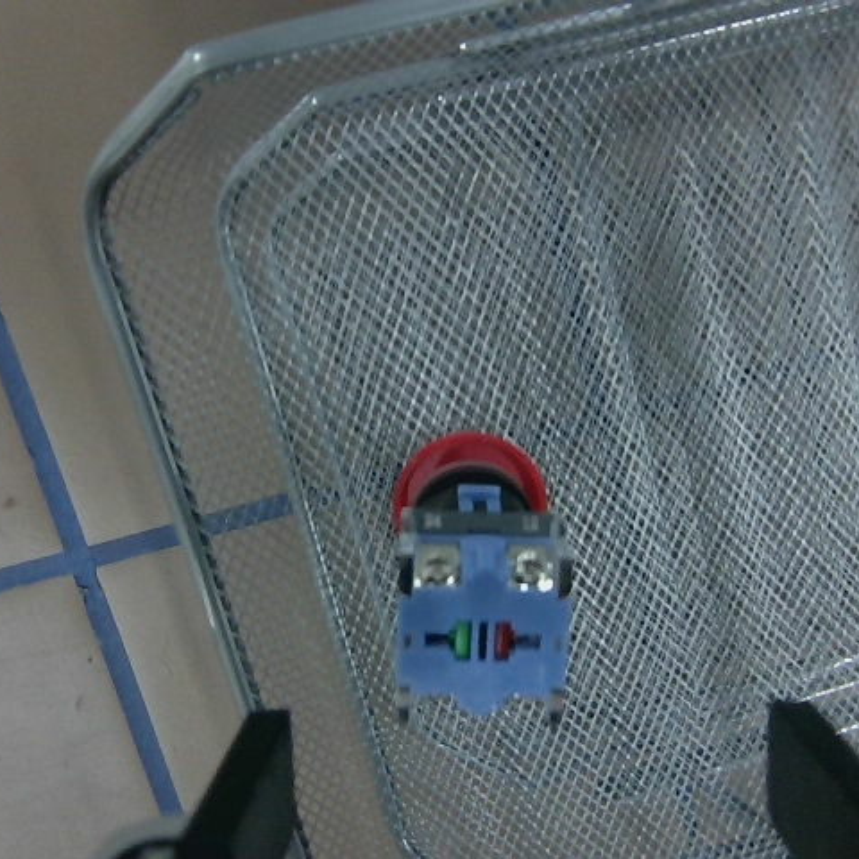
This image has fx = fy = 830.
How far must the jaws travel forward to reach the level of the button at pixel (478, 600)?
about 2.2 in
